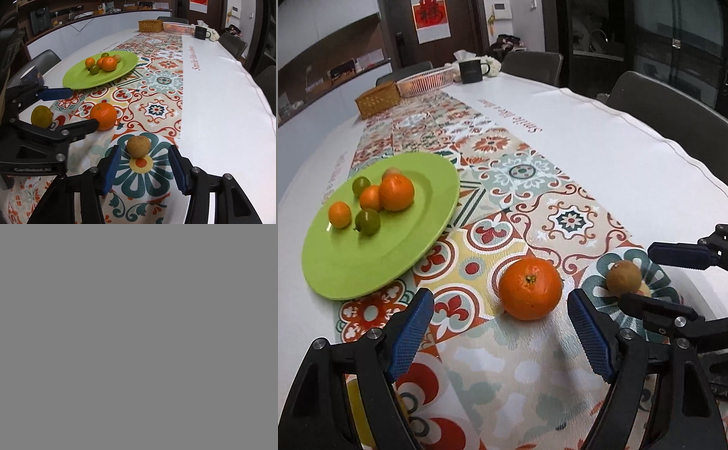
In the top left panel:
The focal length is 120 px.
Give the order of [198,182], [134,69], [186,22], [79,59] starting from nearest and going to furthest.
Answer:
[198,182] < [134,69] < [79,59] < [186,22]

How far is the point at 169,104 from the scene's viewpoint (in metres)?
0.195

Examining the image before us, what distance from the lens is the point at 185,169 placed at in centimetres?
7.4

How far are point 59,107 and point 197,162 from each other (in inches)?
10.94

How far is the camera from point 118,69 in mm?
281

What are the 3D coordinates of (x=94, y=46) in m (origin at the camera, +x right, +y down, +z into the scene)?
(-0.248, -0.372, 0.550)

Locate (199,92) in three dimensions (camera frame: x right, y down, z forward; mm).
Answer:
(125, -42, 213)

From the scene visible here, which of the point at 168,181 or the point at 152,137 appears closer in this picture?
the point at 168,181

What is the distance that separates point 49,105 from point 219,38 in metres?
1.079

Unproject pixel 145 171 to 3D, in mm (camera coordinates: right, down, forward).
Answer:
(9, 71, 124)

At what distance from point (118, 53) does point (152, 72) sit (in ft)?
0.520

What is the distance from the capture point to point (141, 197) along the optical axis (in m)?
0.103

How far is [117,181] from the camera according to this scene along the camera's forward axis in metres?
0.119

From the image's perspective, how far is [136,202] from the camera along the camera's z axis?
99mm

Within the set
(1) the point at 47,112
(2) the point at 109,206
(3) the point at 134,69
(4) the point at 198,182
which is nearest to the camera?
(4) the point at 198,182

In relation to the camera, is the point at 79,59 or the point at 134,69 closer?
the point at 134,69

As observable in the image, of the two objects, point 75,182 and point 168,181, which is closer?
point 75,182

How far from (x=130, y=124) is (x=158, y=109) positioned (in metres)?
0.053

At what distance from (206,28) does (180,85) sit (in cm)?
81.2

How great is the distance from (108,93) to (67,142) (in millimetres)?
156

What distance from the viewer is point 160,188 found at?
0.109m

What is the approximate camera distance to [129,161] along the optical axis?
0.135 meters

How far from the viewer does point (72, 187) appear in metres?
0.058
